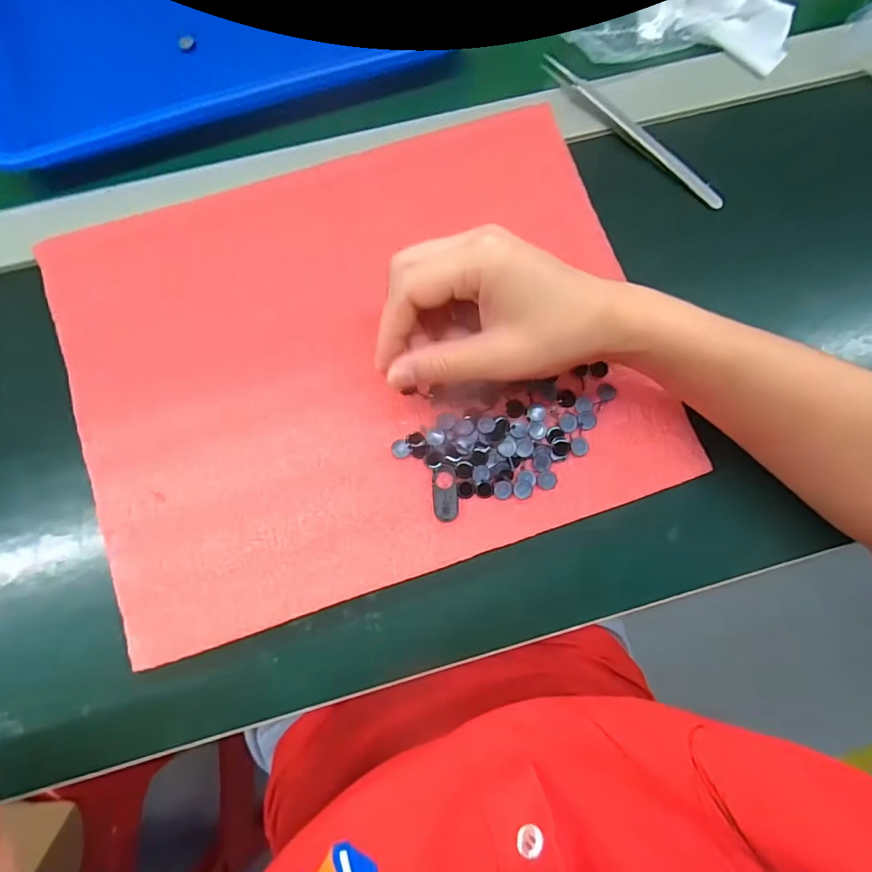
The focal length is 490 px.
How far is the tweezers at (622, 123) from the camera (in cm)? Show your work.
Opposite edges: (543, 59), (723, 207)
True span across the line of sight ≈ 15.8 cm
Apparent span = √((723 - 543)² + (207 - 59)²) = 233 px
Distance from the camera = focal length · true span / apparent span = 490 · 15.8 / 233 = 33.2 cm
